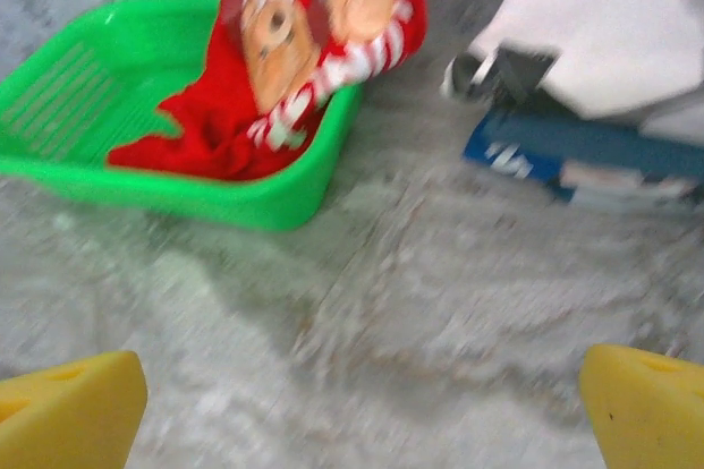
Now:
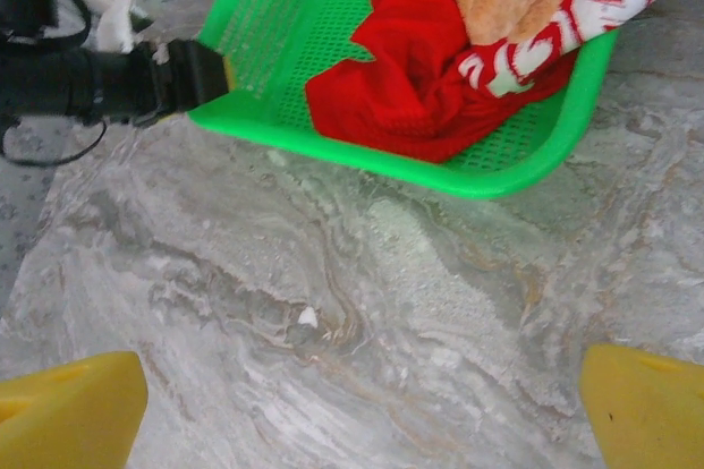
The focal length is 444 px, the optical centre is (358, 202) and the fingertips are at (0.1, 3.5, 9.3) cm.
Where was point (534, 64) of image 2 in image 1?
[298, 112]
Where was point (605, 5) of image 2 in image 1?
[342, 64]
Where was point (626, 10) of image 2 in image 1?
[356, 68]
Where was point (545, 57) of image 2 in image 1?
[305, 105]
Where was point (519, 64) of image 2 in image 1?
[287, 114]
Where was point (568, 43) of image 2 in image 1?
[320, 94]
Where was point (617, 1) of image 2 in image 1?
[349, 61]
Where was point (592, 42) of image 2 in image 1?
[337, 94]
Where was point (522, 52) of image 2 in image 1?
[289, 104]
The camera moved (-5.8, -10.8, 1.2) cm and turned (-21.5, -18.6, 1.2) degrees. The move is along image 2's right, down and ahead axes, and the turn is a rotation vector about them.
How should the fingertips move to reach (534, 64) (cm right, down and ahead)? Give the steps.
In image 1: (298, 112)
Lens distortion: small
With the camera's turn undone = (298, 112) rotated by (21.5, 18.6, -1.2) degrees = (443, -89)
Shift in y = -89 − 64 = -153 px
Pixels from centre = -89 − 202 = -291 px
Depth = (focal length × move down − pixels from centre × move ahead) / shift = (444 × (-10.8) − (-291) × 1.2) / (-153) = (-4795.2 − (-349.2)) / (-153) = -4446 / (-153) = 29.1 cm
Right of the camera = (x − centre x) × depth / focal length = (534 − 358) × 29.1 / 444 = 11.5 cm
Down from the camera = (y − centre y) × depth / focal length = (64 − 202) × 29.1 / 444 = -9.0 cm
Offset = (right, down, depth) − fingertips = (11.5, -9.0, 29.1) − (0.1, 3.5, 9.3) = (11.4, -12.5, 19.8) cm
Is that point where the fingertips would close? no
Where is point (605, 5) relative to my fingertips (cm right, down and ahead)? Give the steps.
In image 1: (342, 64)
Lens distortion: small
With the camera's turn undone = (342, 64) rotated by (21.5, 18.6, -1.2) degrees = (500, -170)
Shift in y = -170 − 5 = -175 px
Pixels from centre = -170 − 202 = -372 px
Depth = (focal length × move down − pixels from centre × move ahead) / shift = (444 × (-10.8) − (-372) × 1.2) / (-175) = (-4795.2 − (-446.4)) / (-175) = -4348.8 / (-175) = 24.9 cm
Right of the camera ≈ 14.0 cm
Down from the camera ≈ -11.2 cm
Offset = (right, down, depth) − fingertips = (14.0, -11.2, 24.9) − (0.1, 3.5, 9.3) = (13.9, -14.7, 15.6) cm
Is that point where the fingertips would close? no
